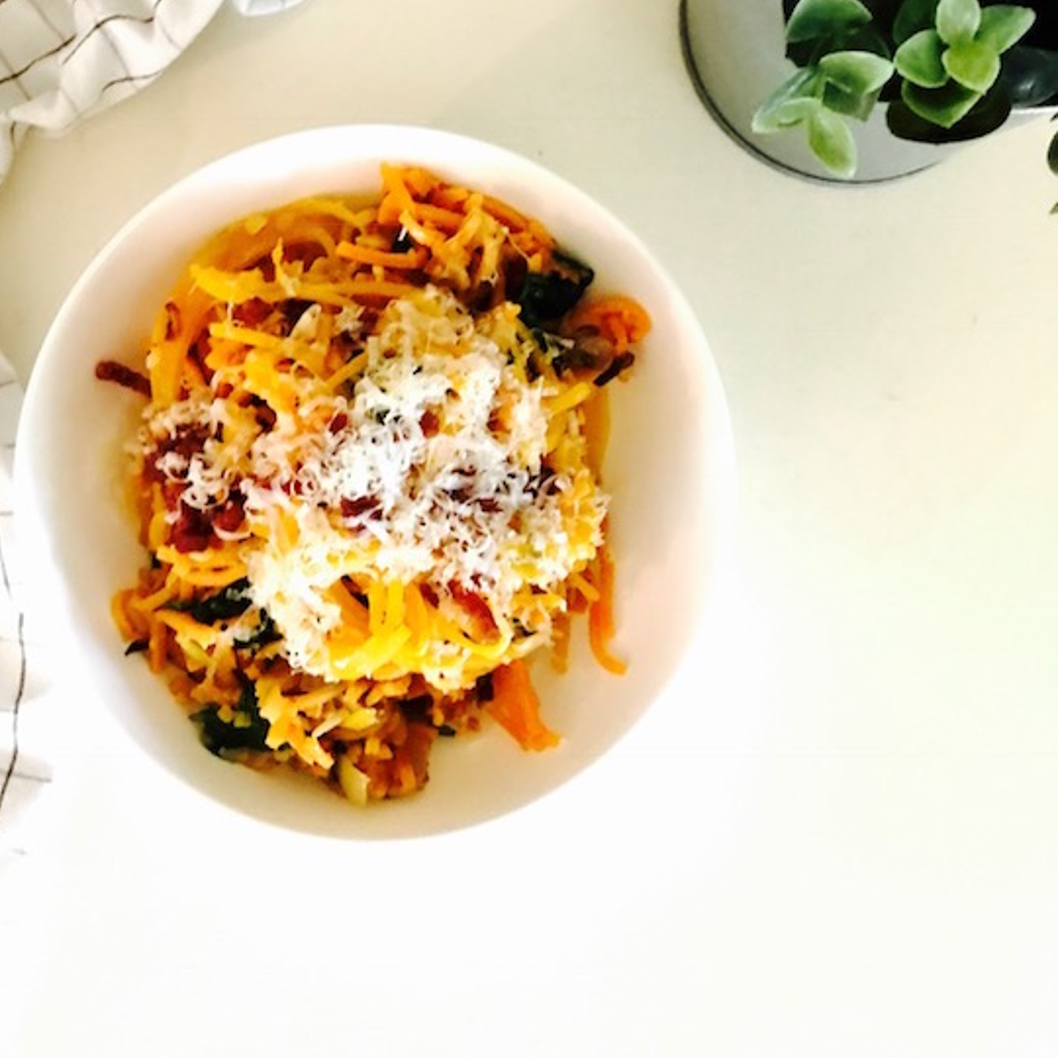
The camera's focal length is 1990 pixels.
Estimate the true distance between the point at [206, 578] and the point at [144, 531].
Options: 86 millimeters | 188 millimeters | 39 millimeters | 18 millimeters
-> 39 millimeters
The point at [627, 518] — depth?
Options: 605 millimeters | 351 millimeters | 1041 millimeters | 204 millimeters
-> 605 millimeters
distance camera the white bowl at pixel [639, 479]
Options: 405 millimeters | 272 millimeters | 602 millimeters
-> 602 millimeters
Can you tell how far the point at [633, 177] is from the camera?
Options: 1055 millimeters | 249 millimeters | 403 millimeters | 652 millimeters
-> 652 millimeters
